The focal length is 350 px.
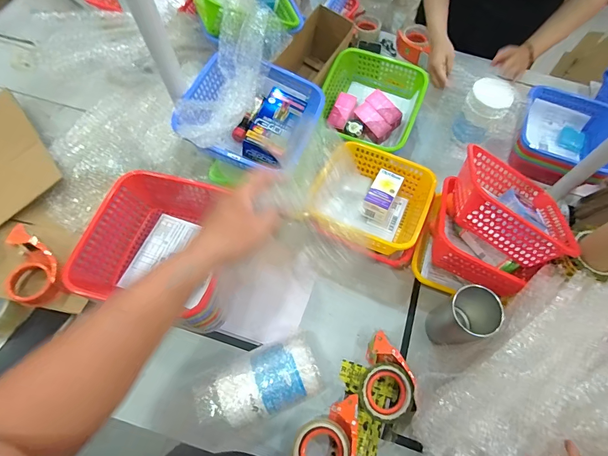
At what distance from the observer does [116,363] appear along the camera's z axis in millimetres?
344

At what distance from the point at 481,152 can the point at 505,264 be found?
233mm

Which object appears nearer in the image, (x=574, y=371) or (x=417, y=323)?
(x=574, y=371)

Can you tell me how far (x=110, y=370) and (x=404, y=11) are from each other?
1.466 m

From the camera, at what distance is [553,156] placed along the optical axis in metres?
0.753

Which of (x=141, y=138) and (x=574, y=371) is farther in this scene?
(x=141, y=138)

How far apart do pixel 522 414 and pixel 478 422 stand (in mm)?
64

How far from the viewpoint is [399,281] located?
0.752m

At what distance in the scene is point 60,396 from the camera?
32.2 centimetres

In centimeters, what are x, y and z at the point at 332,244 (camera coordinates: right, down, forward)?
(6.6, 3.6, 76.8)

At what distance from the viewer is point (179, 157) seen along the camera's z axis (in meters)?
0.764

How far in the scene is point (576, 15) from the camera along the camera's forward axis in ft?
2.778

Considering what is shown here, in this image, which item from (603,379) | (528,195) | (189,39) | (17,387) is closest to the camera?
(17,387)

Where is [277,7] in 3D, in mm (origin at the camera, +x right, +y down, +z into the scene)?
(-61, -537, 861)

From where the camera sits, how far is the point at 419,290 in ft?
2.423

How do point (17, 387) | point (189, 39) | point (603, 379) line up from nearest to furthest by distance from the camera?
point (17, 387) → point (603, 379) → point (189, 39)

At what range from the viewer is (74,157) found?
781mm

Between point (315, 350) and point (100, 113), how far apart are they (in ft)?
2.327

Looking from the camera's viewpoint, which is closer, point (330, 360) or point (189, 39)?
point (330, 360)

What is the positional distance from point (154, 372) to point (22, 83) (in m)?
0.970

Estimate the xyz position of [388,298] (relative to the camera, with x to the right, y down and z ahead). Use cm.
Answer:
(18.7, 15.4, 74.8)

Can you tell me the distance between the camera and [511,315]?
1.811ft

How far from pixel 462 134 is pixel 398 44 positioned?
41.0 centimetres
